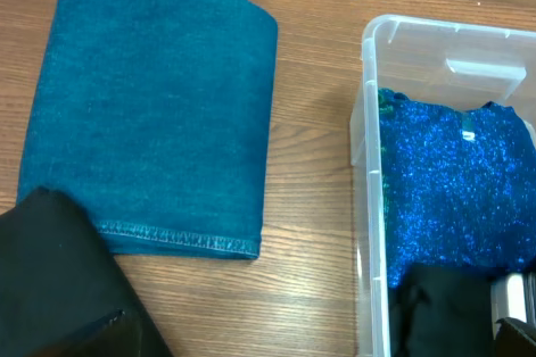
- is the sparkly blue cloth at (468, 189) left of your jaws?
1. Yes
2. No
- 2
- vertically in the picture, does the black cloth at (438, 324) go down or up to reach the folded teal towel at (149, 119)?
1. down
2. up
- 2
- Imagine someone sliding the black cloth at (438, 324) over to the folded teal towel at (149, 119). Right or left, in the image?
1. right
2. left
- 2
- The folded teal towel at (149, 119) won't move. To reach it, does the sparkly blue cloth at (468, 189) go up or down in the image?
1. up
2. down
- 1
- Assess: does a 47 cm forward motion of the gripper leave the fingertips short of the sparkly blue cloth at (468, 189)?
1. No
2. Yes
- 1
